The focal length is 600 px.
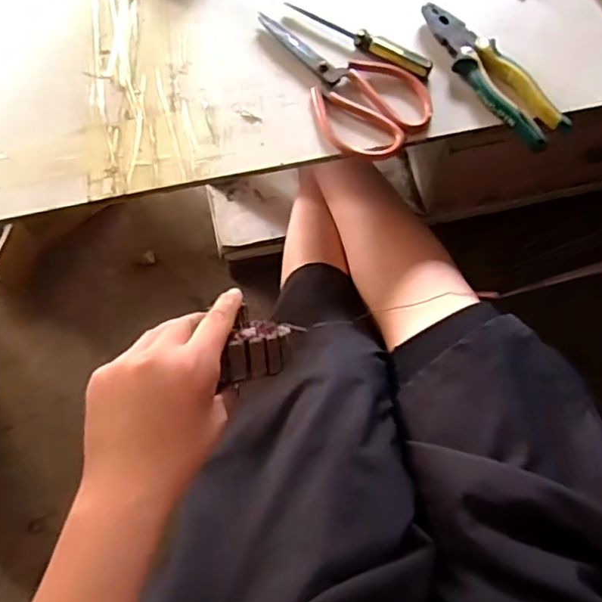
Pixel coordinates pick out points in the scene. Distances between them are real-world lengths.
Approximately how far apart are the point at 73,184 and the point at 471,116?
0.380m

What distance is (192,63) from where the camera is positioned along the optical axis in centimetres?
59.4

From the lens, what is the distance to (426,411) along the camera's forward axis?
512mm

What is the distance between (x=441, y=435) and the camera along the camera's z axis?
499 mm

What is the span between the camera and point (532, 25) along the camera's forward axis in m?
0.613

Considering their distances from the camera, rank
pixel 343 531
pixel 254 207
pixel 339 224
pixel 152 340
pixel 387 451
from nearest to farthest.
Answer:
pixel 152 340 < pixel 343 531 < pixel 387 451 < pixel 339 224 < pixel 254 207

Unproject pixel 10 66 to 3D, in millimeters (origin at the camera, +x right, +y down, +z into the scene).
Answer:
(-282, -229, 594)

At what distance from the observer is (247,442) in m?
0.566

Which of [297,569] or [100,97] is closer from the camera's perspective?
[297,569]

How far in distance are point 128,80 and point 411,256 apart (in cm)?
33.3

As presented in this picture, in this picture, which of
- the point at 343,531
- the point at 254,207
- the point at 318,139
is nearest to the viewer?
the point at 343,531

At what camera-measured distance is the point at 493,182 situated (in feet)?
2.929

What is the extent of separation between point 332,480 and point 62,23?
1.700ft

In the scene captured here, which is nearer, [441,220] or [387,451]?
[387,451]

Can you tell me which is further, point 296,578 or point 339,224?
point 339,224

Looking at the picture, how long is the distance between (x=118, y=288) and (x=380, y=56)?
1.999 feet

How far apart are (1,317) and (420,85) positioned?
2.609 ft

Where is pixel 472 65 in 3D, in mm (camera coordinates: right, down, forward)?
(169, -233, 571)

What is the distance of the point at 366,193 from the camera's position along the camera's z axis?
0.690m

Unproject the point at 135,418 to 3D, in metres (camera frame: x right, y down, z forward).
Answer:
(-0.096, 0.068, 0.365)

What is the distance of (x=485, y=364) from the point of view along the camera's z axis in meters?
0.496

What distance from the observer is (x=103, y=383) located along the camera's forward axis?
37.7 centimetres

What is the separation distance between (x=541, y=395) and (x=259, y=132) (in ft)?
1.146
